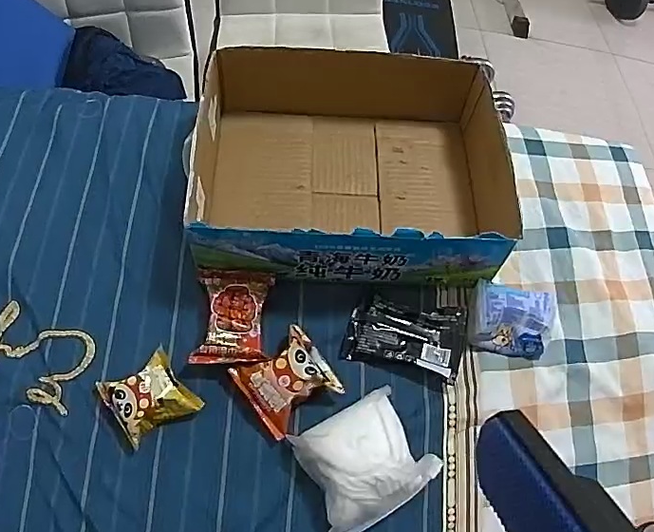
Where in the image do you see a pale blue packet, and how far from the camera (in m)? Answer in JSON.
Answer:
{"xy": [515, 318], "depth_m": 0.549}

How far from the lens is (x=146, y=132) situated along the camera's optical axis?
64.5 cm

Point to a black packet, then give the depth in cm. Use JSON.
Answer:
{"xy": [406, 337], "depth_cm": 54.4}

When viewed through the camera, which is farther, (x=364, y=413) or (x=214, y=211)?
(x=214, y=211)

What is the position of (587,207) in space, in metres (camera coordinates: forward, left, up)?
(0.654, -0.315, 0.066)

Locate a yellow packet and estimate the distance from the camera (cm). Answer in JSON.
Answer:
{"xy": [147, 399], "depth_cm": 46.8}

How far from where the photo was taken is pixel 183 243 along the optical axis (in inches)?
23.04

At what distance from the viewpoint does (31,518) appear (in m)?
0.43

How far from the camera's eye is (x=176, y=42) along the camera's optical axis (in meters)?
1.06

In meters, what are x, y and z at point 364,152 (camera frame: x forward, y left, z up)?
(0.657, -0.045, 0.127)

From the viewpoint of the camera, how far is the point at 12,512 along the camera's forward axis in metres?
0.43

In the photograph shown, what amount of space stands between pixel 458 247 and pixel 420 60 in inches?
8.92

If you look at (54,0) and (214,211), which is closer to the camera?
(214,211)

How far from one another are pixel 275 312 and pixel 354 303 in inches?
3.02

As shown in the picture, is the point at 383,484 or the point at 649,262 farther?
the point at 649,262

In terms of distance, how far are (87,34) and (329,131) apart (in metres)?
0.60

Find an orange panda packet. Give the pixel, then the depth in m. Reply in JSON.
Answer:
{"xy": [289, 377], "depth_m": 0.491}

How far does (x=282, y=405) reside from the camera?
1.605 ft

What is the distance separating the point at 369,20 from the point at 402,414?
0.95 meters

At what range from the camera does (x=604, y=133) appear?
1.66 metres

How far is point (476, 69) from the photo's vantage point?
2.035 ft

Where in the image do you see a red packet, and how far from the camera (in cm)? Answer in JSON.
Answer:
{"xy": [232, 315], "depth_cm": 52.9}

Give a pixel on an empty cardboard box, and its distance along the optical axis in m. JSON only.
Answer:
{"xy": [344, 165], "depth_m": 0.647}
